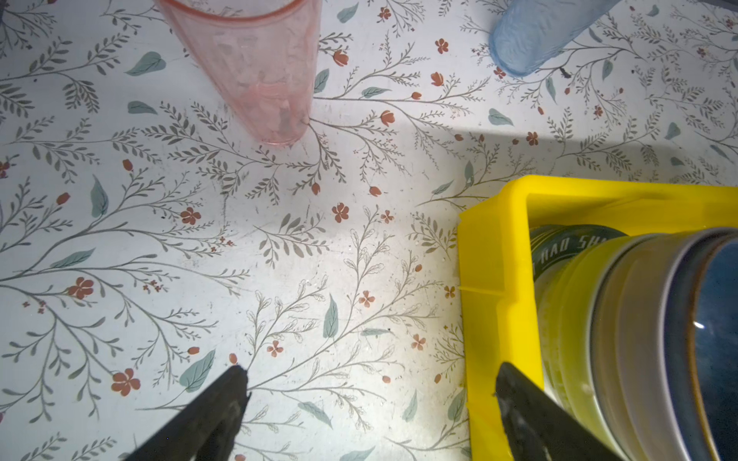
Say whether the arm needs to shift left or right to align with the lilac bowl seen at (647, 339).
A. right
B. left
A
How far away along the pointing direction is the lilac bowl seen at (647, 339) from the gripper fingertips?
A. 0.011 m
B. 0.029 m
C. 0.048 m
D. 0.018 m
B
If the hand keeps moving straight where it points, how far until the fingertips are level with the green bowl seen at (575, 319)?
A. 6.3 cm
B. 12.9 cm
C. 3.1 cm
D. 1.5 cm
A
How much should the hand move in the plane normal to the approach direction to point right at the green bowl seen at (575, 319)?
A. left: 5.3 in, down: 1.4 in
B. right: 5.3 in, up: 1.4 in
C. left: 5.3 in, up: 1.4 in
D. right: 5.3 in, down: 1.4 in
D
